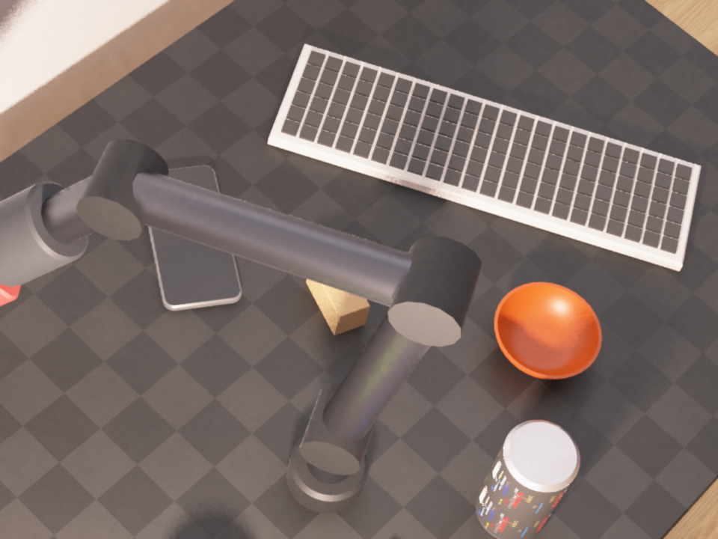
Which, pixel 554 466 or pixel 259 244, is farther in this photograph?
pixel 554 466

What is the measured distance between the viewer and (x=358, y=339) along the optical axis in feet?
4.874

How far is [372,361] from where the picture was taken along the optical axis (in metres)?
1.179

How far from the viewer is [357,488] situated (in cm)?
137.0

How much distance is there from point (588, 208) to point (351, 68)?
286 mm

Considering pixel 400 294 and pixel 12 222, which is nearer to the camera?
pixel 400 294

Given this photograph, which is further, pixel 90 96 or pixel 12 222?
pixel 90 96

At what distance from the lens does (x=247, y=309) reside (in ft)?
4.872

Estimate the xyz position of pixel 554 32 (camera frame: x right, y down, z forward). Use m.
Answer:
(0.215, -0.260, 1.721)

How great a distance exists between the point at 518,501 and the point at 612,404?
0.673ft

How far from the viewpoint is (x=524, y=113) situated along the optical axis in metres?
1.639

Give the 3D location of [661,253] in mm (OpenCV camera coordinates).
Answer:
(303, -16, 1571)

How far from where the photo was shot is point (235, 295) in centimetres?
148.2

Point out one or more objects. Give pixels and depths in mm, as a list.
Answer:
- keyboard (488, 156): 1602 mm
- can (527, 480): 1299 mm

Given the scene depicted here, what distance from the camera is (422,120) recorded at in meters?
1.610

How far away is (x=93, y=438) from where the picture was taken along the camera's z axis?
1.394 m

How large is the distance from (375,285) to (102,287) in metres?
0.451

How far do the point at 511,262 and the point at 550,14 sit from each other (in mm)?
333
